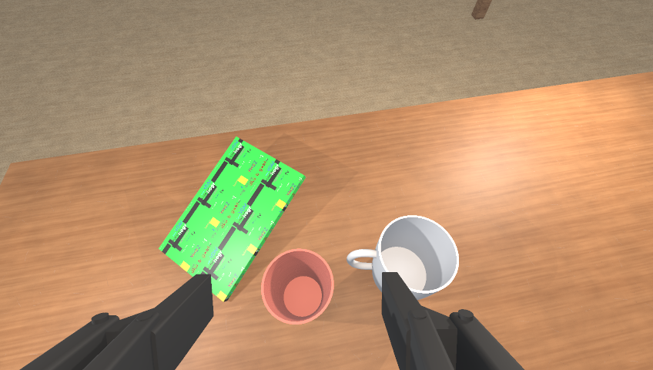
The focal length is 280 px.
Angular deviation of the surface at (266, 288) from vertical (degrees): 11
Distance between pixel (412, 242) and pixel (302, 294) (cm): 18.3
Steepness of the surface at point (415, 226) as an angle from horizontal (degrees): 89
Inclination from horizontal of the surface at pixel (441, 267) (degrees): 88
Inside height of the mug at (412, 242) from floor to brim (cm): 10.1
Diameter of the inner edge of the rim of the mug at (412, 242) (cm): 9.1
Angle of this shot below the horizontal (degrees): 59
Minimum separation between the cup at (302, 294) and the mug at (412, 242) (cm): 3.2
